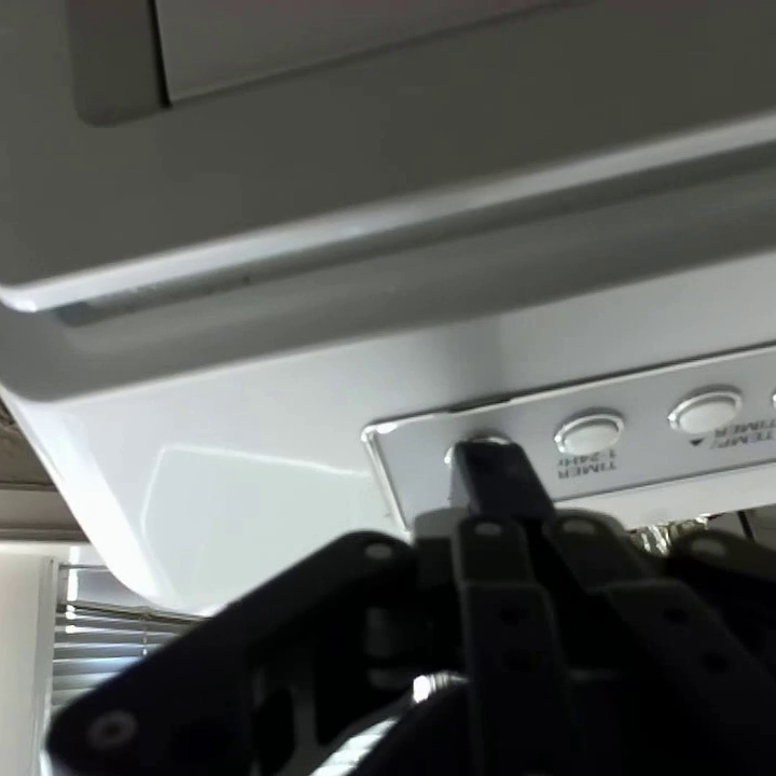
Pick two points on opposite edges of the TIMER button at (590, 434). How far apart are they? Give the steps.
Physical size ≈ 1.5 cm
Edge pixels: (557, 445), (623, 424)
Apparent size = sqrt((623 - 557)^2 + (445 - 424)^2) = 69 px
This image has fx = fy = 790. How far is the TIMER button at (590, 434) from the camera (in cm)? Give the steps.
Depth = focal length * physical size / apparent size = 790 * 1.5 / 69 = 17.2 cm
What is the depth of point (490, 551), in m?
0.12
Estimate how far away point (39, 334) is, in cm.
16.5
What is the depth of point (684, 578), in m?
0.12
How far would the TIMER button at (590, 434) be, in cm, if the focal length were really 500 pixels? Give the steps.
Depth = focal length * physical size / apparent size = 500 * 1.5 / 69 = 10.9 cm
